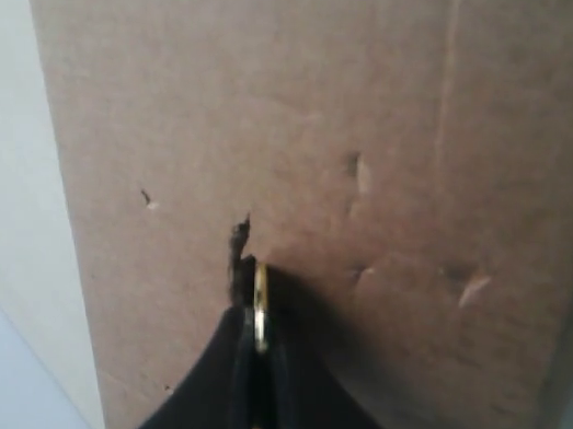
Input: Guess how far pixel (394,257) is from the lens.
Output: roughly 102 millimetres
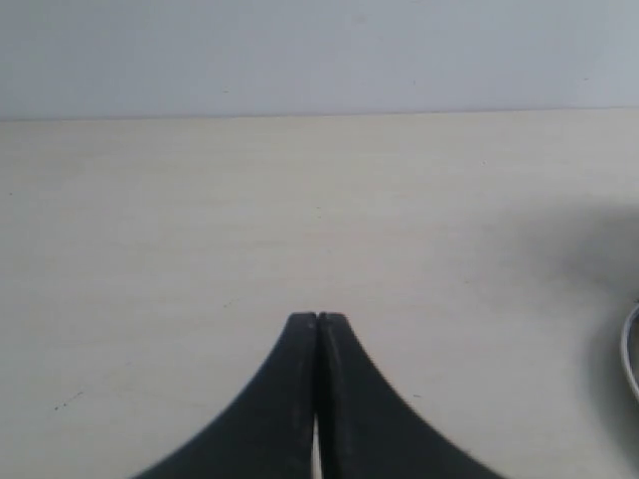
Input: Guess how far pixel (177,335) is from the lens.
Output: roughly 349 millimetres
